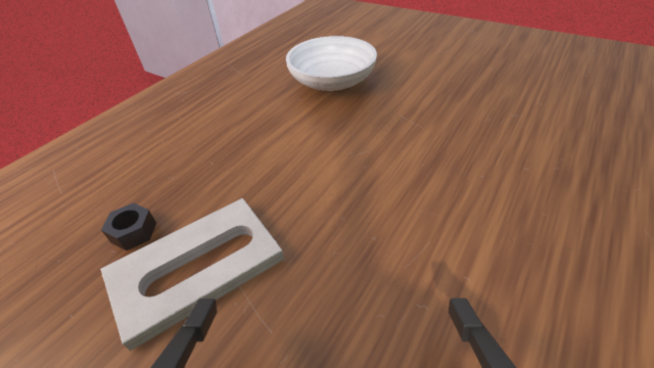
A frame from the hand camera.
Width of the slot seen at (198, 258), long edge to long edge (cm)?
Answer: 1.8
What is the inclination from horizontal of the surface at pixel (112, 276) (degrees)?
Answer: 0
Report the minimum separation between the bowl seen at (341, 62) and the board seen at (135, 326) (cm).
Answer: 13.9
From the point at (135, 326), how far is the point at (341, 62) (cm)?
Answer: 30.7
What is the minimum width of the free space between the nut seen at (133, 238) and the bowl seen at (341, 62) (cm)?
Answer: 17.6
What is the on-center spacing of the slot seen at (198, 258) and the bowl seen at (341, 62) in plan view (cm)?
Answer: 23.4
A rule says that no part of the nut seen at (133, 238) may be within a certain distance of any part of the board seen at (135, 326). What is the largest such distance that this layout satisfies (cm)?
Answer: 1.2
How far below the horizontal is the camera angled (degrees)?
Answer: 44
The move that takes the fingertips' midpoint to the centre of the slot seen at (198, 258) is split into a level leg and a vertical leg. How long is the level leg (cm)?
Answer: 9.0
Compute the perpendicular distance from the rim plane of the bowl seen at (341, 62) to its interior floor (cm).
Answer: 2.2
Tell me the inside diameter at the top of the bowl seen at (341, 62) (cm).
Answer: 8.2
